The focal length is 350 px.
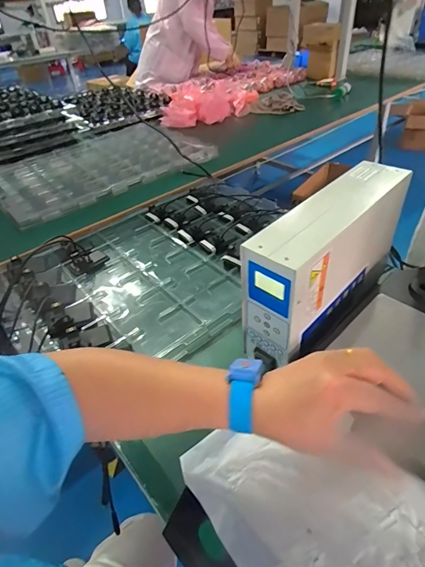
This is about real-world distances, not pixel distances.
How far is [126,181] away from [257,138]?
73.6cm

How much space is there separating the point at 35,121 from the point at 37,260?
0.588 metres

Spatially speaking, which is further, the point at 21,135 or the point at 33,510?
the point at 21,135

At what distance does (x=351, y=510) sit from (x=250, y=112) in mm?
1393

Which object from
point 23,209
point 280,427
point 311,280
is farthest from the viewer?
point 23,209

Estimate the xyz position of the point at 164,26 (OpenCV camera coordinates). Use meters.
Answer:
(-0.227, -1.222, 1.592)

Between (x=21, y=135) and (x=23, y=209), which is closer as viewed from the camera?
(x=23, y=209)

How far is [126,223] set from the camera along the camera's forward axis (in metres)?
0.830

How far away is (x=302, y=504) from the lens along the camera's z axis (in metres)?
0.321

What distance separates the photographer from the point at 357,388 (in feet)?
0.858

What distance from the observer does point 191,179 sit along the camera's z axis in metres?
0.990

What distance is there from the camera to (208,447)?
14.29 inches

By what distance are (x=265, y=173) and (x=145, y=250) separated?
174.5cm

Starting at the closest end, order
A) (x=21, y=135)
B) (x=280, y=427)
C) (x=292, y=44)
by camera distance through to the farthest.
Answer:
1. (x=280, y=427)
2. (x=21, y=135)
3. (x=292, y=44)

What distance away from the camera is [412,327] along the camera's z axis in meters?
0.454

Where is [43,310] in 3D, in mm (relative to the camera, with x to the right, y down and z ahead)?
(-291, 46, 604)

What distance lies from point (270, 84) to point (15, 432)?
5.845ft

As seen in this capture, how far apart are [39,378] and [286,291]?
260 mm

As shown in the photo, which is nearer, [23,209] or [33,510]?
[33,510]

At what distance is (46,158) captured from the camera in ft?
3.520

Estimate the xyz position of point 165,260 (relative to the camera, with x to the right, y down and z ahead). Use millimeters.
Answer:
(-96, -48, 710)

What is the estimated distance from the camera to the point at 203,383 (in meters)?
0.289

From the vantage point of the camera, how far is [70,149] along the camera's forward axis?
110.2cm
